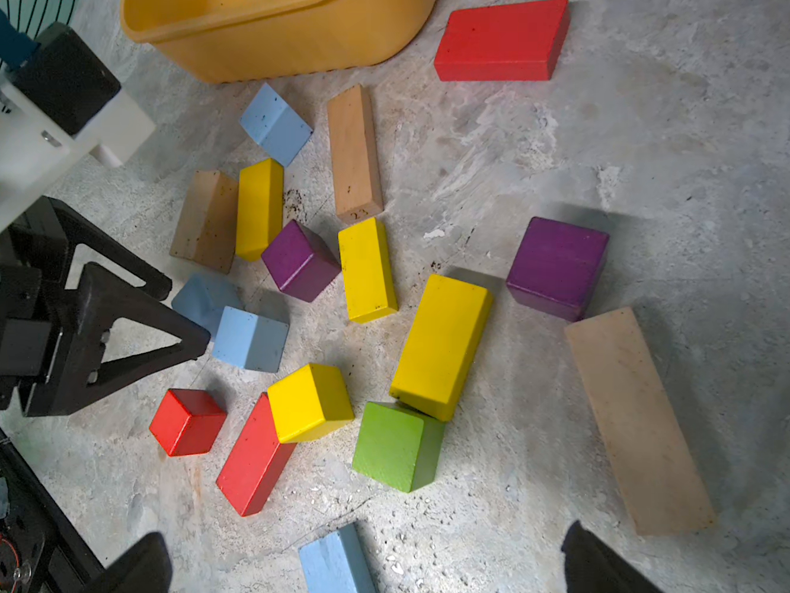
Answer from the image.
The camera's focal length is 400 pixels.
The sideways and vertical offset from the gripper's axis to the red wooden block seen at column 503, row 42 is 7.2 cm to the right and 11.7 cm up.
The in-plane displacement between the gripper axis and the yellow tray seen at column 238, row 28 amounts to 7.5 cm to the left and 13.1 cm up.
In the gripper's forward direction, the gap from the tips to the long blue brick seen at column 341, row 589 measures 5.7 cm.
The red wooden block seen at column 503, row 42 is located 22.5 cm from the end effector's fingertips.
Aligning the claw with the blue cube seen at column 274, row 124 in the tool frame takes 5.4 cm to the left and 8.2 cm up.
